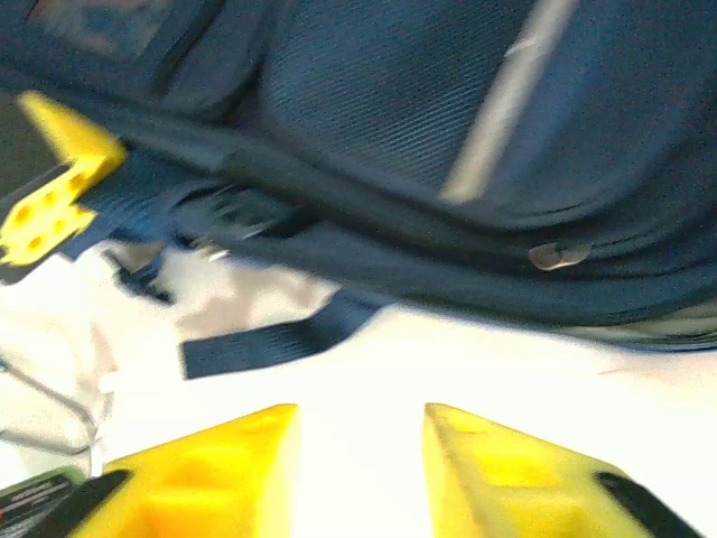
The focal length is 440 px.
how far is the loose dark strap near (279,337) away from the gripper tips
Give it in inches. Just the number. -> 6.7
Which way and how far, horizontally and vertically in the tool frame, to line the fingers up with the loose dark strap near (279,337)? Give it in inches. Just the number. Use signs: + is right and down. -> [-1.9, +3.1]
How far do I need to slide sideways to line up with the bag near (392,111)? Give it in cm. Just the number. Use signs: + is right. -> +1.2
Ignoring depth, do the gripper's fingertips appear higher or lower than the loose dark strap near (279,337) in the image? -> lower
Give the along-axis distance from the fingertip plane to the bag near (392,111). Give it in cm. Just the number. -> 11.0
